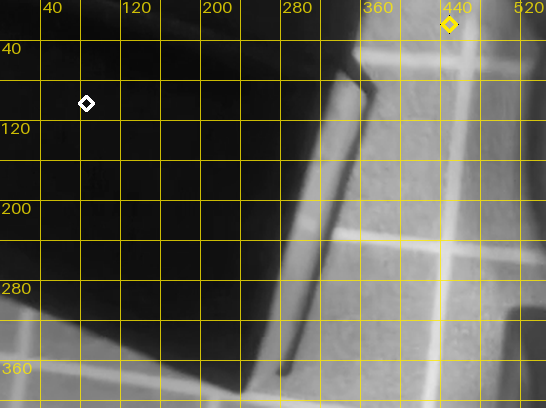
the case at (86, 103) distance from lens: 17.9 cm
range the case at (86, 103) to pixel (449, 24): 8.0 cm
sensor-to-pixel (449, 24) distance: 19.9 cm
